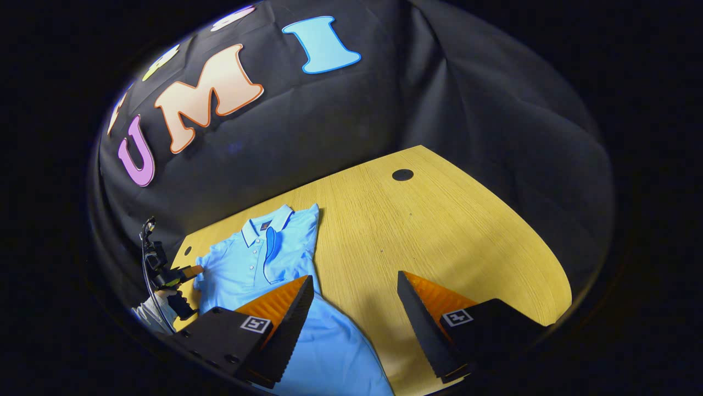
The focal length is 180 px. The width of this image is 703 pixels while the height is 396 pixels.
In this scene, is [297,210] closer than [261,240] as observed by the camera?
No

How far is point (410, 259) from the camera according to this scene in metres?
0.246

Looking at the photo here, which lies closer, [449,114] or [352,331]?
[352,331]

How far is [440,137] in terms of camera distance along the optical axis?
554mm

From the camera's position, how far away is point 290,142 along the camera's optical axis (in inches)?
17.38

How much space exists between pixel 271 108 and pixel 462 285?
1.898ft

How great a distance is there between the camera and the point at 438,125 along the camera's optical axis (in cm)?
52.7

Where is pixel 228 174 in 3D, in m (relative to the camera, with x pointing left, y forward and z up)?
(0.377, 0.436, 0.098)

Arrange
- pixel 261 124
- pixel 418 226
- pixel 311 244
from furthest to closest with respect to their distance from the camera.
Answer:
pixel 261 124 > pixel 311 244 > pixel 418 226

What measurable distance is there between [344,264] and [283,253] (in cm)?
14.1

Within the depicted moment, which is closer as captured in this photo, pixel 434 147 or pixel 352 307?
pixel 352 307

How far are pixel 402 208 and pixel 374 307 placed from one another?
21.5 centimetres

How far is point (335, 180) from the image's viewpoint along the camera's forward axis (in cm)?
50.6

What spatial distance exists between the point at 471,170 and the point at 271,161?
2.602 ft

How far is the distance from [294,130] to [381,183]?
28.6 centimetres

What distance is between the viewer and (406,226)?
0.300 m

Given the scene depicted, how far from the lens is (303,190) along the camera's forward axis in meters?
0.514

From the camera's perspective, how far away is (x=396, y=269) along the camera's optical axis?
9.54 inches

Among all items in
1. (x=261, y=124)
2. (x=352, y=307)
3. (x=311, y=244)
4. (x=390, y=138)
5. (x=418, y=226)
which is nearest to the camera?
(x=352, y=307)

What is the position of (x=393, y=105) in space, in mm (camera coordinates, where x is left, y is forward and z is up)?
(-128, 457, 338)

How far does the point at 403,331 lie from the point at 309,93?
584 mm

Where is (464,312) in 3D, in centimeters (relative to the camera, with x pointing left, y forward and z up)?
(-6.2, 6.3, -6.8)

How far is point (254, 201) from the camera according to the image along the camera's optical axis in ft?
1.728
